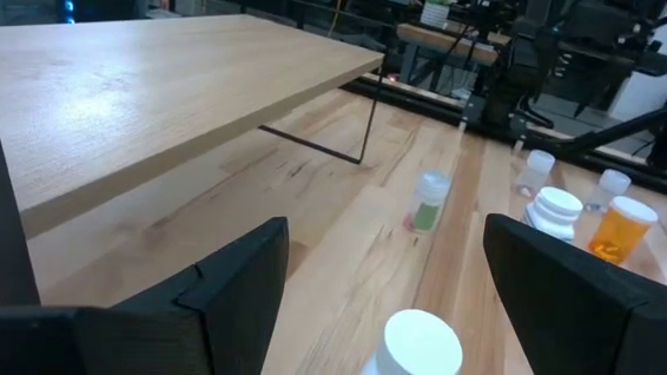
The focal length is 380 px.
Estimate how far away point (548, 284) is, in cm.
7.6
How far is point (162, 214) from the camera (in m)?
0.350
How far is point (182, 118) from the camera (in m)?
0.193
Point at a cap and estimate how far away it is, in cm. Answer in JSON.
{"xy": [626, 205], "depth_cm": 41.5}
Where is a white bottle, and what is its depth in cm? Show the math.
Position in the image: (613, 185)
Edges: (597, 212), (620, 172)
Apparent size = sqrt((620 - 597)^2 + (212 - 172)^2) = 46 px
Physical size ≈ 6.5 cm
Depth = focal length * physical size / apparent size = 380 * 6.5 / 46 = 53.7 cm
